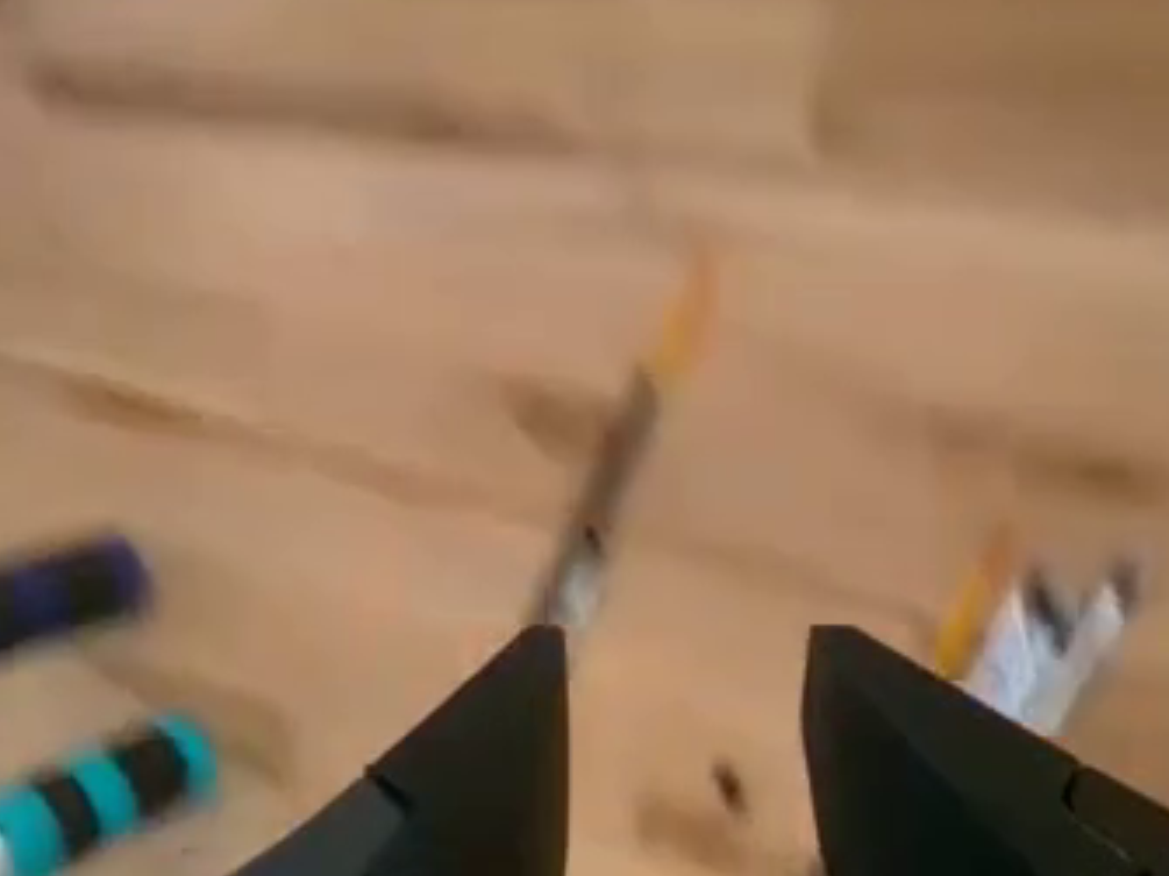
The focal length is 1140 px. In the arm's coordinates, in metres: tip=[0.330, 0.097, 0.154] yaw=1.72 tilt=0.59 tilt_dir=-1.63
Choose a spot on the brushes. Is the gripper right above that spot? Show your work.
Brushes: pixel (608, 507)
Going straight down, the gripper lands at: (1057, 407)
Error right in the picture ~ -0.107 m
Error up in the picture ~ -0.038 m
Picture right, in the arm's axes = (cos(yaw), sin(yaw)) = (cos(1.72), sin(1.72)) = (-0.149, 0.989)
Picture up, in the arm's axes = (-sin(yaw), cos(yaw)) = (-0.989, -0.149)
Move = error right * picture right + error up * picture up = -0.107 * (-0.149, 0.989) + (-0.038) * (-0.989, -0.149) = (0.054, -0.100) m
Target = tip + move = (0.330, 0.097) + (0.054, -0.100) = (0.384, -0.003) m
Length of the move = sqrt(0.054**2 + (-0.100)**2) = 0.114 m
Lined up (within 0.02 m)? 0.114 >= 0.02, so no
